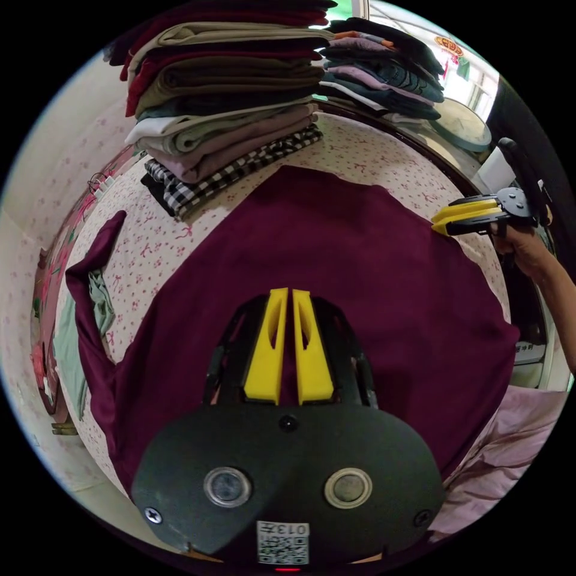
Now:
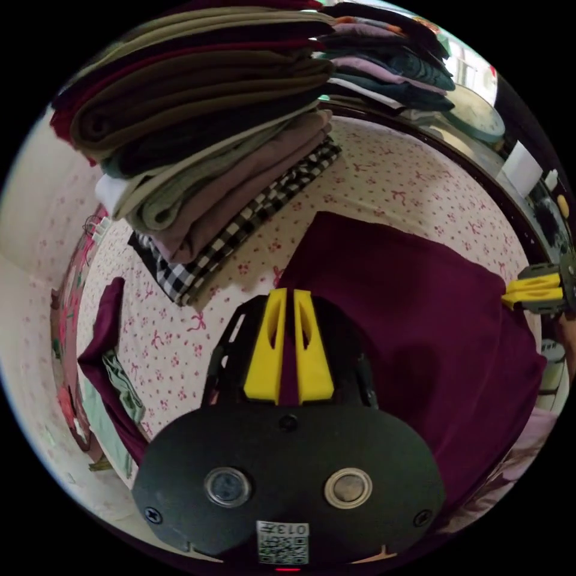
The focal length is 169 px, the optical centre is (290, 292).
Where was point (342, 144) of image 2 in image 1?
[325, 132]
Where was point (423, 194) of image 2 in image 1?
[382, 169]
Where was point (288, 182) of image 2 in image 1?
[275, 148]
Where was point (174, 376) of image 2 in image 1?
[153, 276]
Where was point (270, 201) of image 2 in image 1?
[259, 158]
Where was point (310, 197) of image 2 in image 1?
[290, 161]
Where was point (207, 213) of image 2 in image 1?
[215, 153]
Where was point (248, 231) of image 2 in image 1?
[240, 175]
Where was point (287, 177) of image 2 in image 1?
[275, 145]
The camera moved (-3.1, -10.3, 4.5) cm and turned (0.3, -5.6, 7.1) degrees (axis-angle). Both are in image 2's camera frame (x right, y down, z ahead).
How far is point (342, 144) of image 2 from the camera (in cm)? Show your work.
Same point in image 1: (325, 132)
Lens distortion: too large to triangulate
Depth ≈ 23.0 cm
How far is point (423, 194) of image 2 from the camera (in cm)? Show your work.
Same point in image 1: (382, 169)
Lens distortion: too large to triangulate
Depth ≈ 17.5 cm
